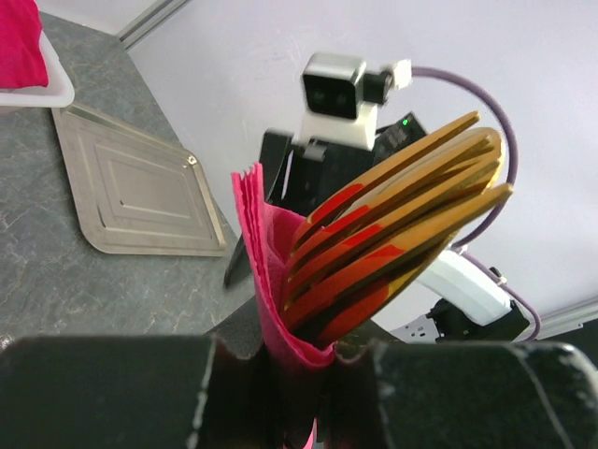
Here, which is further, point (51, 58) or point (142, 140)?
point (142, 140)

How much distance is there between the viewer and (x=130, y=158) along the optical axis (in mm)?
641

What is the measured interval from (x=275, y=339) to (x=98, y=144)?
2.051 feet

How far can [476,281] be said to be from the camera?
0.459 m

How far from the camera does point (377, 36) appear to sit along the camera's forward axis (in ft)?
2.395

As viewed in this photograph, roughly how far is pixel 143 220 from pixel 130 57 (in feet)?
1.398

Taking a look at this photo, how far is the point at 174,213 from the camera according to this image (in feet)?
2.248

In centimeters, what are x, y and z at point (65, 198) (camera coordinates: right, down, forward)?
(-31.8, -3.6, 48.4)

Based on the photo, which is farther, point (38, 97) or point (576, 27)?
point (576, 27)

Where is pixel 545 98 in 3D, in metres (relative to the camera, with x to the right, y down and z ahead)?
(0.457, -0.241, 0.688)

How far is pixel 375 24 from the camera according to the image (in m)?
0.726

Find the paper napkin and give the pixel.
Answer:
(271, 281)

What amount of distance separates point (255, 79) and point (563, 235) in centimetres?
72.5

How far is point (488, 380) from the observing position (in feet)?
0.106

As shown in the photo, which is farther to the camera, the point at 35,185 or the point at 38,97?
the point at 35,185

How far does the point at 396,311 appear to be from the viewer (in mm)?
853

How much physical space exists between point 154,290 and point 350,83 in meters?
0.439

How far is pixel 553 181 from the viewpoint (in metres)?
0.721
